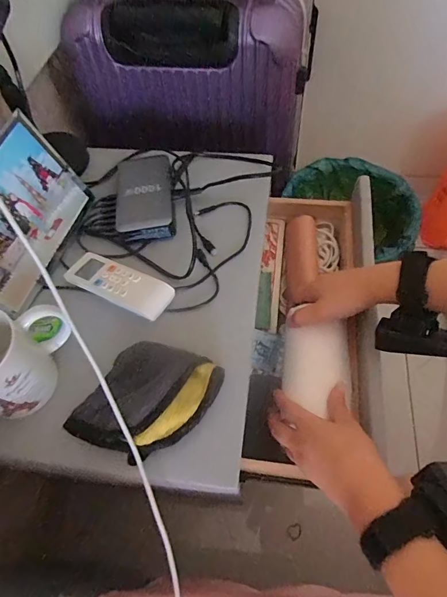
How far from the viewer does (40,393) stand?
38.3 centimetres

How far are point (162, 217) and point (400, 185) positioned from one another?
1.612ft

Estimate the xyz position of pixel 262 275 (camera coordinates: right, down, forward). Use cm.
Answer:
(5.6, -3.3, 56.3)

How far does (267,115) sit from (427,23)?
474mm

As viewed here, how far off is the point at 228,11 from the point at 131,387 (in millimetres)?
508

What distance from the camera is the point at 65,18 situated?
1.906 ft

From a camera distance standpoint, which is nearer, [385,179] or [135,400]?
[135,400]

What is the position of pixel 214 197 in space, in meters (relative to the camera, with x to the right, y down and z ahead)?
(-0.012, -0.132, 0.511)

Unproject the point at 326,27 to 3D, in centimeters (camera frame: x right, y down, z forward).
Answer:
(22.2, -58.7, 84.7)

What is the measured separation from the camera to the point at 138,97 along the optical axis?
0.620m

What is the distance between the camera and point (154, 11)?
552 millimetres

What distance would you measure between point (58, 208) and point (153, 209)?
11.4 cm

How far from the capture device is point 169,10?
0.549 meters

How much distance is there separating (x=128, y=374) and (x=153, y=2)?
0.519 metres

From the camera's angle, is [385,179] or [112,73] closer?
[112,73]

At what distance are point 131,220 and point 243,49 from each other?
0.986 feet

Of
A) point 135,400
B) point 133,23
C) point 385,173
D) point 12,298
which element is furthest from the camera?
point 385,173

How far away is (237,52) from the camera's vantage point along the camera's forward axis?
0.558 meters

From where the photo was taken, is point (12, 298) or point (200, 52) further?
point (200, 52)

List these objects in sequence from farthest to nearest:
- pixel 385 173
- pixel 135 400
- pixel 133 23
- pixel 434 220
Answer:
pixel 434 220
pixel 385 173
pixel 133 23
pixel 135 400

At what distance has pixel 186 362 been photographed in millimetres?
400

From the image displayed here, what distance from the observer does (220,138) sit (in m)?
0.655

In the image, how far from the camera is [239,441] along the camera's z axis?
1.278 ft
